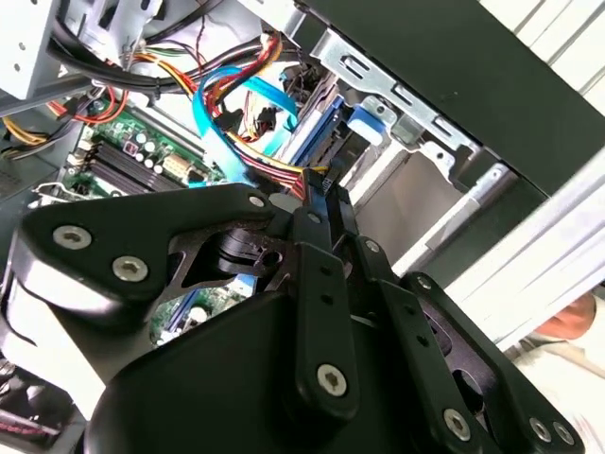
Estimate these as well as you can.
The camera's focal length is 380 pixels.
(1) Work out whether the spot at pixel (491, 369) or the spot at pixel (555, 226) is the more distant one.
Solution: The spot at pixel (555, 226)
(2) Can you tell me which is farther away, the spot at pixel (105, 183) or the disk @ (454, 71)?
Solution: The spot at pixel (105, 183)
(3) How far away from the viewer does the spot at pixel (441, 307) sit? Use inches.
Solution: 4.4 inches
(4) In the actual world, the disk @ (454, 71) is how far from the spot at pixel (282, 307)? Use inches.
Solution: 4.7 inches
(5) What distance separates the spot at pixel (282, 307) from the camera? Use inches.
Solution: 3.3 inches
